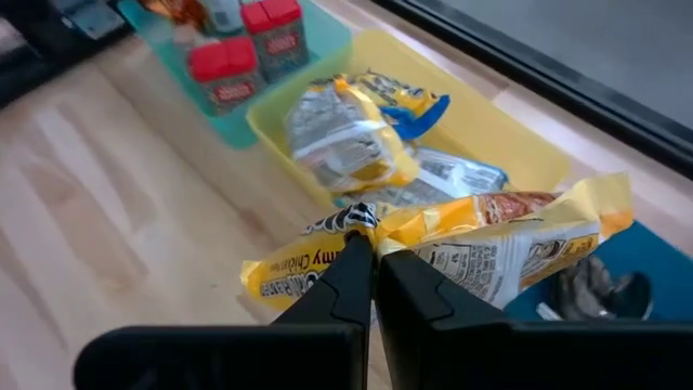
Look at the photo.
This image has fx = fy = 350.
- What's the camera's distance to the yellow noodle packet at x=475, y=244?
- 10.6 cm
- Could you estimate how far point x=570, y=20 is from the camera?
- 50.6 cm
- Tell me if point x=430, y=171 is nearer to the camera than 20 cm. True or false?
- False
- what is distance of point x=609, y=118 to the camera
- 38.6 cm
- Let me know the depth of point x=688, y=77.
- 44.1 cm
- Could you estimate how much farther point x=56, y=307 is from the camera than point x=518, y=262?
- 21.6 cm
- From the camera, how far is point x=102, y=257?
- 35.1 cm
